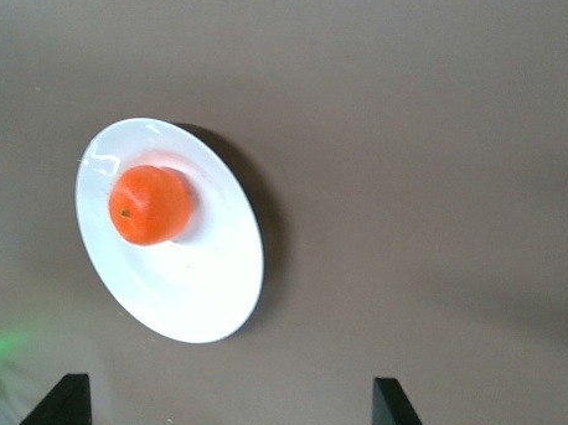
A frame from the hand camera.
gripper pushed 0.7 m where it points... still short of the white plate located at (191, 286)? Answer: nope
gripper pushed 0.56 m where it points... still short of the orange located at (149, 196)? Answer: nope
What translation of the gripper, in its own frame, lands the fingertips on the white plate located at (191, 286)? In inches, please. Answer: It's 2.5 in left, 2.1 in down and 12.8 in forward in the gripper's frame.
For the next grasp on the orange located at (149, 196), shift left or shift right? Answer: Should be left.
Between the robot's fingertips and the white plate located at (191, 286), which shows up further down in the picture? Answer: The robot's fingertips are further down in the picture.
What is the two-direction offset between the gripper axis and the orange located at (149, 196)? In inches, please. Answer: To line the gripper up with the orange located at (149, 196) in its own frame, it should move 3.5 in left and 1.8 in up.
